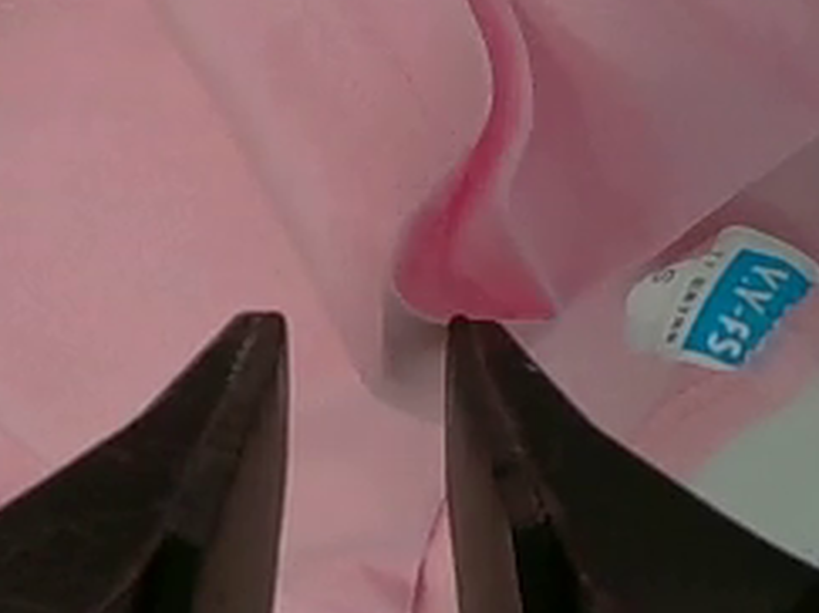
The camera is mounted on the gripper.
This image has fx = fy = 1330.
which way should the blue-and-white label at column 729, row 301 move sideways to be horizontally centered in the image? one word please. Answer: Left.
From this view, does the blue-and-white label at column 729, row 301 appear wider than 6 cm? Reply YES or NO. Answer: NO.
